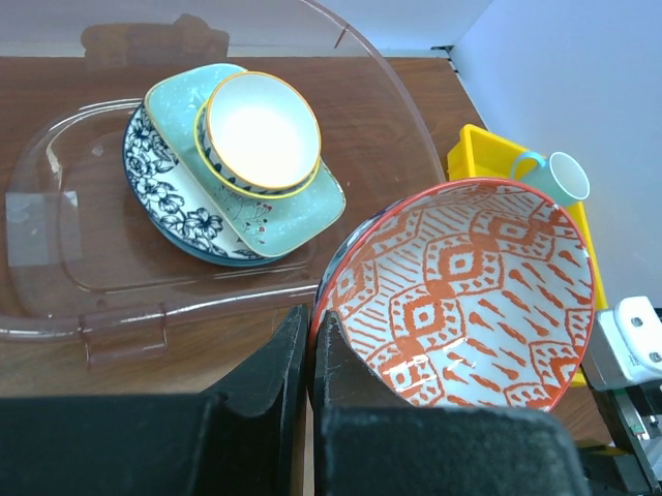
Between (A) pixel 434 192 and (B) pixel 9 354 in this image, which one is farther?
(B) pixel 9 354

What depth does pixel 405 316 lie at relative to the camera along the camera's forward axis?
181 millimetres

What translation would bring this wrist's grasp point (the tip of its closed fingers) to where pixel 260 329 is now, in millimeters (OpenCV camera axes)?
(-74, 58, 280)

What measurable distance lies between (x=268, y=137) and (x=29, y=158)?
23.7 cm

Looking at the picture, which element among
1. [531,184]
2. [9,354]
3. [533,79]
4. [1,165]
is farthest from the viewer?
[533,79]

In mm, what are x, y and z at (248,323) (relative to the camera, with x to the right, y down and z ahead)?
(-94, 77, 425)

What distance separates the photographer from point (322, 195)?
44.6 centimetres

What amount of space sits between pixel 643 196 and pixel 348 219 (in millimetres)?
475

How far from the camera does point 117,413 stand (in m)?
0.033

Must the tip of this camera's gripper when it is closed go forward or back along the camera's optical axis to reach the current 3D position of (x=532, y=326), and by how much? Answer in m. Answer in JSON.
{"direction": "forward", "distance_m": 0.023}

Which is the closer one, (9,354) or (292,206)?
(9,354)

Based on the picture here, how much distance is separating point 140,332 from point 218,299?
0.050m

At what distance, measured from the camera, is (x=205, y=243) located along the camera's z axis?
38.3 cm

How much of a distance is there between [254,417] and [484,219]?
0.144m

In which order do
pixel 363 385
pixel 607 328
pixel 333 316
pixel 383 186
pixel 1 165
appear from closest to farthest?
pixel 363 385, pixel 333 316, pixel 607 328, pixel 1 165, pixel 383 186

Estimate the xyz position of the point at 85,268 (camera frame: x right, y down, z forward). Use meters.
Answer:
(-0.238, 0.016, 0.378)

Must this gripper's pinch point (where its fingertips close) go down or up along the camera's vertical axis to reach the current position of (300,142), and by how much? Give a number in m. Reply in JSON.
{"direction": "up", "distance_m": 0.131}

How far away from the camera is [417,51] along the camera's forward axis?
30.36 inches

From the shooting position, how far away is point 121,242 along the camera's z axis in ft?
1.311

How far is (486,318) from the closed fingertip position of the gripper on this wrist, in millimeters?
82

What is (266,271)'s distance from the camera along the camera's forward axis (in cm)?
45.2

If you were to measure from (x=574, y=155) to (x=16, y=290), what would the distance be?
0.797 meters

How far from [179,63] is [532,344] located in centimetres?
45.4

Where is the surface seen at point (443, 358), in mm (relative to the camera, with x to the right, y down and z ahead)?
(47, 48, 180)

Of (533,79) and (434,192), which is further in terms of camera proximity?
(533,79)

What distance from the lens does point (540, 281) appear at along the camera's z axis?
0.168 metres

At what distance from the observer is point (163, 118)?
0.396 m
